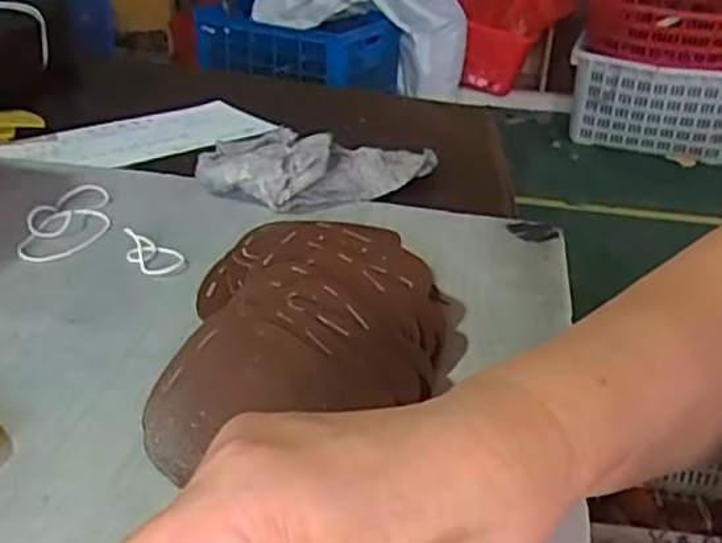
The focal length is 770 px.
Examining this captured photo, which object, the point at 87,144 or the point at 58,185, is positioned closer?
the point at 58,185

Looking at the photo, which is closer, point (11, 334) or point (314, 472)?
point (314, 472)

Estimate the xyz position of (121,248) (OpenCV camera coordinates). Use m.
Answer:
(-0.133, -0.013, 0.427)

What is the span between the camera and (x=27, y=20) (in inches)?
26.44

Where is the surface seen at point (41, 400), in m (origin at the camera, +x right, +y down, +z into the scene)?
(-0.133, 0.053, 0.320)

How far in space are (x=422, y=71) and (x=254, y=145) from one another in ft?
7.081

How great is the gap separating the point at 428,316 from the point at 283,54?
2115 mm

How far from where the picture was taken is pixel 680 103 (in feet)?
8.174

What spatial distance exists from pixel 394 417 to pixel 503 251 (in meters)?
0.272

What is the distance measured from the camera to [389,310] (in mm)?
357

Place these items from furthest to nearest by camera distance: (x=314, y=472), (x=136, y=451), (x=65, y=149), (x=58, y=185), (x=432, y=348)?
(x=65, y=149), (x=58, y=185), (x=432, y=348), (x=136, y=451), (x=314, y=472)

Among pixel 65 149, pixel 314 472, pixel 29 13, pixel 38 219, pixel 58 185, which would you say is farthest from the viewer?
pixel 29 13

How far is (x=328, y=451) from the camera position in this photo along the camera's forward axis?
187 mm

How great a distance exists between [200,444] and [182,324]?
0.294 ft

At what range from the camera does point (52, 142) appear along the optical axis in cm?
57.1

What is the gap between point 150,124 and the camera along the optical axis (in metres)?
0.622

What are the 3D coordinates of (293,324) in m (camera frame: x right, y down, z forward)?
(-0.029, 0.023, 0.325)

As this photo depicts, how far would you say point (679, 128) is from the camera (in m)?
2.549

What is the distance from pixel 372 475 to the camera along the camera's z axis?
18.7 centimetres

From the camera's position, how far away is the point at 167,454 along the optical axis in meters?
0.288

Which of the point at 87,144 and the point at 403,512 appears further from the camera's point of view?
the point at 87,144

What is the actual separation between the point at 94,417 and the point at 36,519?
0.173ft

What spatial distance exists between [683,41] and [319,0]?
1134 mm
